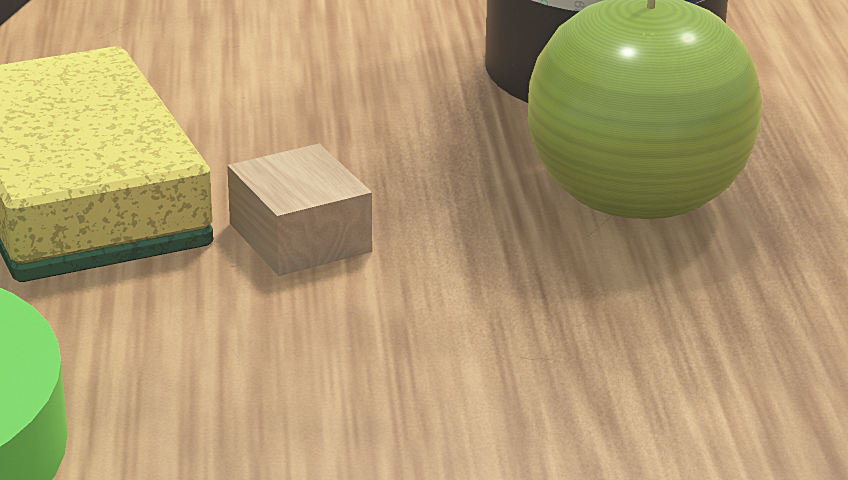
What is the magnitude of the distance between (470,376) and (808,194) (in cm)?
15.9

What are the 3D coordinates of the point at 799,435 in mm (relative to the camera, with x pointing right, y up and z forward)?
(103, -54, 570)

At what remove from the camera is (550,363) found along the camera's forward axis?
599 millimetres

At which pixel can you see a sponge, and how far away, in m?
[93,168], 0.640 m

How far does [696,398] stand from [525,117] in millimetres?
180

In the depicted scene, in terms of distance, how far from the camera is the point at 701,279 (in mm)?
641

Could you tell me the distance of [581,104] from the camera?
637mm

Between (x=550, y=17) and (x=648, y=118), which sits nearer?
(x=648, y=118)

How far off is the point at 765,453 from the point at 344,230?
0.155 meters

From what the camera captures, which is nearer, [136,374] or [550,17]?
[136,374]

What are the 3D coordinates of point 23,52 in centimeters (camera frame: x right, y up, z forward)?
(-15.0, 7.0, 77.9)

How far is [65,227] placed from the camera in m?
0.631

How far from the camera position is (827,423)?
575 millimetres

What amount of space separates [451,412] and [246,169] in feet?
0.402

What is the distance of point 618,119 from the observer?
632 mm

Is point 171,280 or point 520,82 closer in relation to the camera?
point 171,280

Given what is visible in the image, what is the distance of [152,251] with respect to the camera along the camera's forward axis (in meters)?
0.647

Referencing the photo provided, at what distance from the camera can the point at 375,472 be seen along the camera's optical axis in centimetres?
55.3
